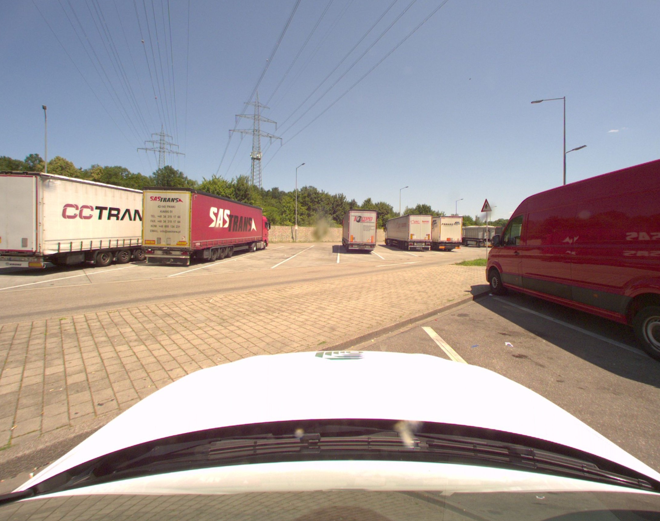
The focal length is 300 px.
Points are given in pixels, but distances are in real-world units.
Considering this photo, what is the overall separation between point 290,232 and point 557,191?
44.4m

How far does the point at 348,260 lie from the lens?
20690 millimetres

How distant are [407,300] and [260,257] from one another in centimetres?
1669

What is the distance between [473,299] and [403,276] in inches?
137

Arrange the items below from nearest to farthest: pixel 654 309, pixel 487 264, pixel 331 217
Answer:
pixel 654 309 < pixel 487 264 < pixel 331 217

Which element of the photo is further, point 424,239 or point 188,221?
point 424,239

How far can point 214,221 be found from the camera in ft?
58.5

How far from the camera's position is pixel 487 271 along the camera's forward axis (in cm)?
852

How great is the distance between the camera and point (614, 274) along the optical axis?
4.19m

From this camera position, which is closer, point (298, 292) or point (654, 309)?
point (654, 309)

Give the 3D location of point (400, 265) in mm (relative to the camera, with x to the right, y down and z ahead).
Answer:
(3935, 247, 16394)

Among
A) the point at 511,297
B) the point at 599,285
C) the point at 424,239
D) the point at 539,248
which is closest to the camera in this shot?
the point at 599,285

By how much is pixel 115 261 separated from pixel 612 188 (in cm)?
1943

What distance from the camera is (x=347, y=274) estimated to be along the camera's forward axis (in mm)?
12560

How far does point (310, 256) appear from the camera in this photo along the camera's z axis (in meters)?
23.6

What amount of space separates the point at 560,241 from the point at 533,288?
4.24 feet

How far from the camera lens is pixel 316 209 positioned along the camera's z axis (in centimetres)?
5608

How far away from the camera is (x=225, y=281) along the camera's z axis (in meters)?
10.8

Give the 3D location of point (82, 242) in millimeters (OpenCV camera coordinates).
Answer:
(-11117, -829, 13488)

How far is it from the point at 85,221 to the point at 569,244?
17501 mm

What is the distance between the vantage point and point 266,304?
6400 millimetres

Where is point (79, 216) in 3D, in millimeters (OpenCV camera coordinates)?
(-11112, -1950, 13202)
